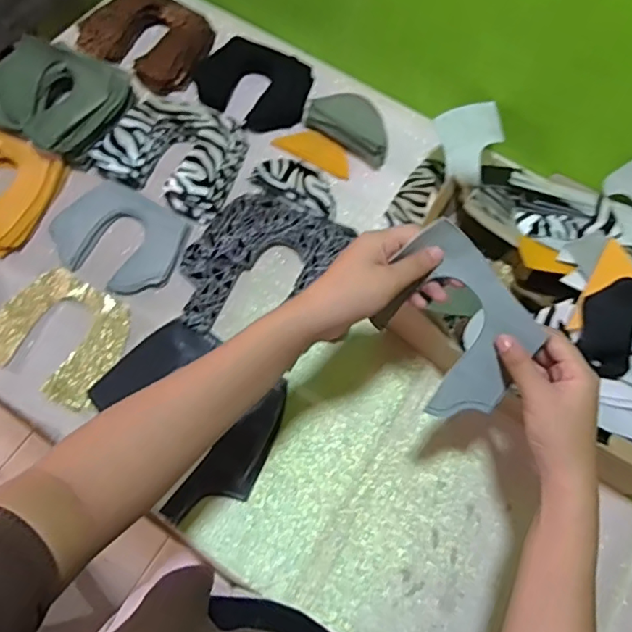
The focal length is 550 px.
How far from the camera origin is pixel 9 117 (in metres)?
0.676

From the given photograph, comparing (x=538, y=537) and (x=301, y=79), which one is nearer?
(x=538, y=537)

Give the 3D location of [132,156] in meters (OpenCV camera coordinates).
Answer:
(-0.223, -0.194, 0.664)

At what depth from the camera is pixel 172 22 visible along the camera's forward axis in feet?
2.527

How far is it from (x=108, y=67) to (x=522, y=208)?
554 mm

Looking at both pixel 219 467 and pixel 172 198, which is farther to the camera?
pixel 172 198

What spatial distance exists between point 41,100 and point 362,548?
0.652 meters

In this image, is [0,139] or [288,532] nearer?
[288,532]

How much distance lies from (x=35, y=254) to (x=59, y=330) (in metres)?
0.103

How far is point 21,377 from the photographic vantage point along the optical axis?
615 mm

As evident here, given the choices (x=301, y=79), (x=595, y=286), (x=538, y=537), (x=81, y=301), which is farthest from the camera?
(x=301, y=79)

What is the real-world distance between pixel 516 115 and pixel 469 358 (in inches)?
15.46

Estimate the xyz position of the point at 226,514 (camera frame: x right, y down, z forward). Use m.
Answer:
(-0.087, 0.194, 0.568)

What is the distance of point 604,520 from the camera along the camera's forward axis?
0.565m

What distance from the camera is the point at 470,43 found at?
0.617 meters

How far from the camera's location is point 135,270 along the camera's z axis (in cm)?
64.8

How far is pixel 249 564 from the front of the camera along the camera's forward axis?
1.809 feet

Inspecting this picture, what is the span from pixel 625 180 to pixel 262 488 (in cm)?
53.4

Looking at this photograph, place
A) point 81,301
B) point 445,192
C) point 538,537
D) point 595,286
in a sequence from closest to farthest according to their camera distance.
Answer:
1. point 538,537
2. point 595,286
3. point 445,192
4. point 81,301

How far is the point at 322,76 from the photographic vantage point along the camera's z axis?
0.748 metres

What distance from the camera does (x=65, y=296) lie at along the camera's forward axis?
641mm

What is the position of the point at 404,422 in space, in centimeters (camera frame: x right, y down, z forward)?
(9.7, 11.4, 60.1)

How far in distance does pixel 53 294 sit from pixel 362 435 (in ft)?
1.262
